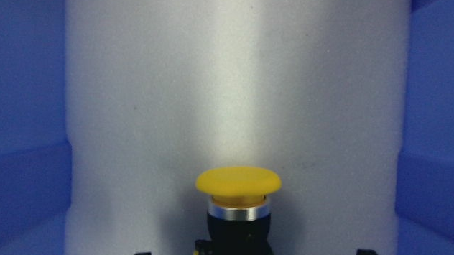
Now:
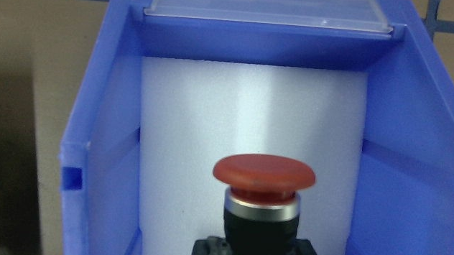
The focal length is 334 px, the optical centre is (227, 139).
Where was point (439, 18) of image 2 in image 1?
out of view
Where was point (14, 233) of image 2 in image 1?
out of view
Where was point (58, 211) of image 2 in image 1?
out of view
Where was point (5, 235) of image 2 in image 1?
out of view
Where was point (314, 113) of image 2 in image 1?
out of view
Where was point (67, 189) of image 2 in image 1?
out of view
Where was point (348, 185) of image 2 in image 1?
[393, 68]
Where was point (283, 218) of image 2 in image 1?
moved
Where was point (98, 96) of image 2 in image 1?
out of view
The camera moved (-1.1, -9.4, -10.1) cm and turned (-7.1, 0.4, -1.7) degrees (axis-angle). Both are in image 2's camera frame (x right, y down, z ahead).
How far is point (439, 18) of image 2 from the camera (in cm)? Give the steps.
Same point in image 1: out of view, so can't triangulate
Depth by eye ≈ 28.2 cm
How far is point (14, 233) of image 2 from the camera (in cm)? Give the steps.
Same point in image 1: out of view, so can't triangulate
Depth by eye ≈ 29.5 cm
